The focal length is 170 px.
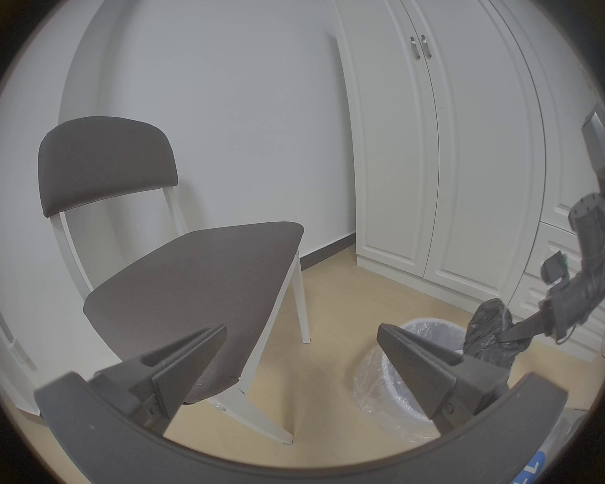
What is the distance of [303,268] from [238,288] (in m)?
0.836

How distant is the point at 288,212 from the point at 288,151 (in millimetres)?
305

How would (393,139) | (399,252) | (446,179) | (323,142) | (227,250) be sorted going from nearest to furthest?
(227,250)
(446,179)
(393,139)
(399,252)
(323,142)

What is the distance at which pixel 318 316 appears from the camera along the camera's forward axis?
66.1 cm

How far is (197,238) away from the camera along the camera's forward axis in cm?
35.8

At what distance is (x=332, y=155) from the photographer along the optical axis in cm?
91.6

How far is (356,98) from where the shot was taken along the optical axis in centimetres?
60.9

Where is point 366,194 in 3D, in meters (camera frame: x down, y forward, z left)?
(-0.237, 0.777, -0.314)

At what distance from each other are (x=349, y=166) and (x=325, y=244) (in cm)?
54.2

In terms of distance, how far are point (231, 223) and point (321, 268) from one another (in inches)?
23.03

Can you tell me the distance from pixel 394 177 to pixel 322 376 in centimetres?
79.3

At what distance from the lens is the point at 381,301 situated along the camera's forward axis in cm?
69.0

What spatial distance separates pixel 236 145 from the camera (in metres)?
0.606

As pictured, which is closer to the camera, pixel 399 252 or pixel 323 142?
pixel 399 252

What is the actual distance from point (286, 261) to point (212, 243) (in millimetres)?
173

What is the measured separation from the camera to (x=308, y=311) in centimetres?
69.3

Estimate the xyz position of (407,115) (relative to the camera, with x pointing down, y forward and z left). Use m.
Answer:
(-0.491, 0.485, -0.408)

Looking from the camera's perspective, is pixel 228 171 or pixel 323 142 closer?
pixel 228 171

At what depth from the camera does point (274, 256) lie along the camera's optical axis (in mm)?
242

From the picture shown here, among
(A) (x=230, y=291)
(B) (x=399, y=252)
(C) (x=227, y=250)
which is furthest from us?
(B) (x=399, y=252)

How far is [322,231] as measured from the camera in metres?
1.021

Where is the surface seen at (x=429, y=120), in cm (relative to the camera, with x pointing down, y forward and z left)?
(-44.2, 43.1, -46.3)

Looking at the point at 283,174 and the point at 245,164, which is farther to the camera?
the point at 283,174
